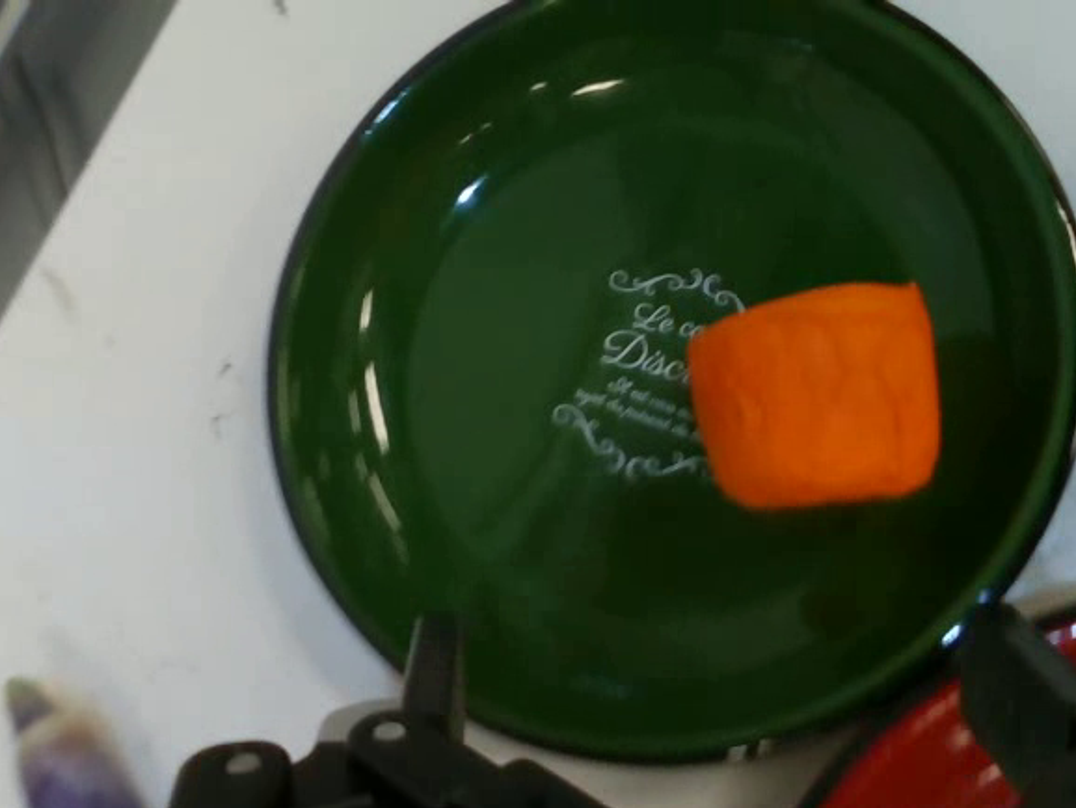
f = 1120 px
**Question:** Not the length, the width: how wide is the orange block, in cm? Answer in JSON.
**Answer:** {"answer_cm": 5.8}

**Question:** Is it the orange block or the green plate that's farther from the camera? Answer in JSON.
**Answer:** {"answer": "green plate"}

